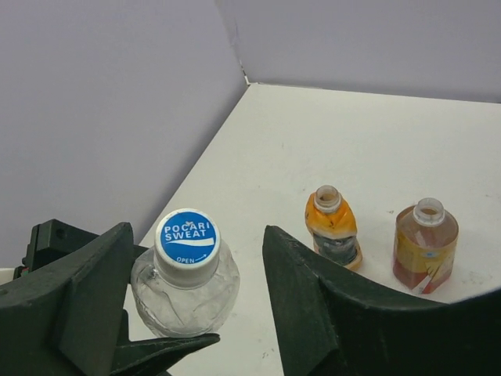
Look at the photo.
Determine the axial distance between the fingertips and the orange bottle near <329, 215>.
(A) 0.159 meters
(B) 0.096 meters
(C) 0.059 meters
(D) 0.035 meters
A
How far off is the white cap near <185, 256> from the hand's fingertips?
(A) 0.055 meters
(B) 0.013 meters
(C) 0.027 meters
B
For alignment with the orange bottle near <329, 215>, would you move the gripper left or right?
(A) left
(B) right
B
